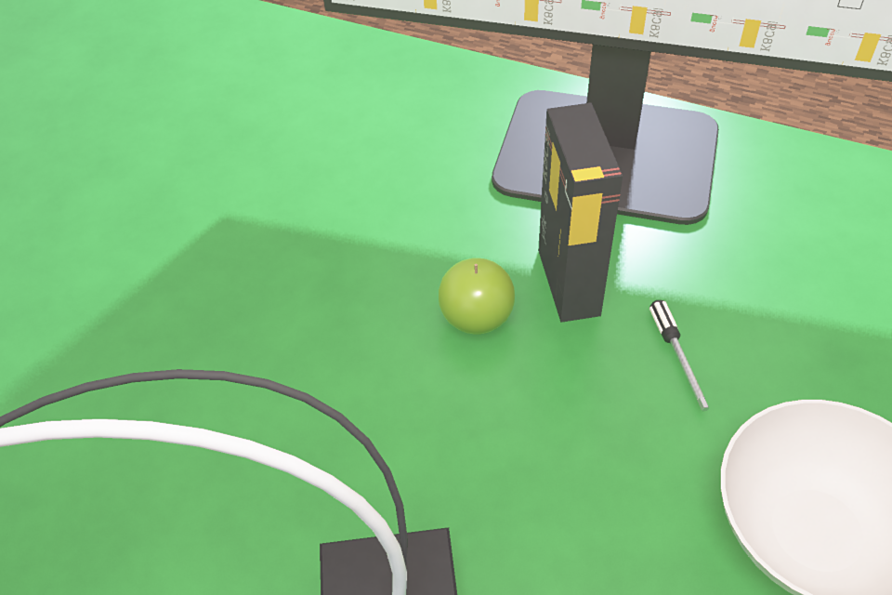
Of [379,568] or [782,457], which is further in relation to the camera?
[782,457]

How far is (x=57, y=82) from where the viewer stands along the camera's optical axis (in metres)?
1.053

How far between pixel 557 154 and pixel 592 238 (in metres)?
0.073

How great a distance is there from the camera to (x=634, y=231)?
0.860 m

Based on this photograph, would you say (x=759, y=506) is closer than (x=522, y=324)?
Yes

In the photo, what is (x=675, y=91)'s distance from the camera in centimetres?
199.5

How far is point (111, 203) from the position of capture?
36.04 inches

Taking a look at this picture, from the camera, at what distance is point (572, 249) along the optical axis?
718 millimetres

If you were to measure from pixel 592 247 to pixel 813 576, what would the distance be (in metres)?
0.295

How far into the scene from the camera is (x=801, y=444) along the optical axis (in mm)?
680

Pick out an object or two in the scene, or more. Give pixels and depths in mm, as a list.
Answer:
- screwdriver [673, 337]: 762 mm
- monitor [619, 68]: 851 mm

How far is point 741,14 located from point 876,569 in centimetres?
46.4

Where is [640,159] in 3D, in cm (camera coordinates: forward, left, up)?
(91.1, -20.2, 14.3)

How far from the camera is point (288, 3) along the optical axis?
228.9 centimetres

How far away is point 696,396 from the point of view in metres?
0.727

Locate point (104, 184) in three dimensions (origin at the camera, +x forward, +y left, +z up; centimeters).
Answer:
(93.4, 36.3, 12.0)
